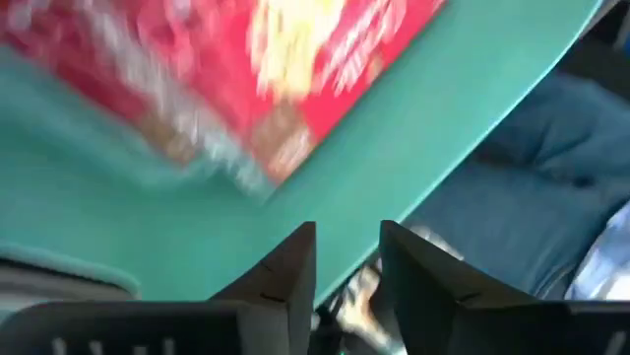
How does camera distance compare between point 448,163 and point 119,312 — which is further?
point 448,163

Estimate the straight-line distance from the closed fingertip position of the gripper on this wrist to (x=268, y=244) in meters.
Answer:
0.085

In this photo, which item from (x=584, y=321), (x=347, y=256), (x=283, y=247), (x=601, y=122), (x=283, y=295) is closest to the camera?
(x=584, y=321)

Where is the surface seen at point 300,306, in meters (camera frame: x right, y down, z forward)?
(-0.004, 0.029, 0.073)

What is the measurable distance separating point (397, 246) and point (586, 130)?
58.8 cm

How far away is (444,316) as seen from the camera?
62mm

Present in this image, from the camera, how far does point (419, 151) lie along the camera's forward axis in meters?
0.173

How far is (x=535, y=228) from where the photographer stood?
515 millimetres

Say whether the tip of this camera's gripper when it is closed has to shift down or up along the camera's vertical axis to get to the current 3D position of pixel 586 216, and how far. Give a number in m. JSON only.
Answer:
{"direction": "down", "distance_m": 0.037}

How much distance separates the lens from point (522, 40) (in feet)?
0.554

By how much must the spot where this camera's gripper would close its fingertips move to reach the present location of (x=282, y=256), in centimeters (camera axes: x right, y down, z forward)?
(-1.9, -0.1, -3.3)

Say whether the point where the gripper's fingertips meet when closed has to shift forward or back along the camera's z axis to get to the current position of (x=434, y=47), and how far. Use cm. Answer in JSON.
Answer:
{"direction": "forward", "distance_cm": 7.7}

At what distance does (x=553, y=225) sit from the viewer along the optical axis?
1.659 feet

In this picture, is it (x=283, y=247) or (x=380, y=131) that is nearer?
(x=283, y=247)

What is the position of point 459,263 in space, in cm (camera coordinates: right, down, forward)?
(3.2, 1.9, 7.2)

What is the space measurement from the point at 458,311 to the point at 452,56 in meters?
0.165

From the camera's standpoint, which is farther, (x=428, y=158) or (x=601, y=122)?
(x=601, y=122)

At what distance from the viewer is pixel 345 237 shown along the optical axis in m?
0.169

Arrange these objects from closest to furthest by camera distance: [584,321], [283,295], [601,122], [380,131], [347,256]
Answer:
[584,321], [283,295], [347,256], [380,131], [601,122]

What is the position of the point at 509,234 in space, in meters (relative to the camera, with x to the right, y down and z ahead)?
(0.320, 0.089, 0.527)

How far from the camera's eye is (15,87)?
130mm

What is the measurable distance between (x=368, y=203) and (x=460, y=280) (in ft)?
0.355

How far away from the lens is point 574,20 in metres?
0.159

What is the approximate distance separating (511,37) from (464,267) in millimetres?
158

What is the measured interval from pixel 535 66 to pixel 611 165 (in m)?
0.465

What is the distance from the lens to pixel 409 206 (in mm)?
164

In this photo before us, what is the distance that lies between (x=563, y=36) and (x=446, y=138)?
0.250 feet
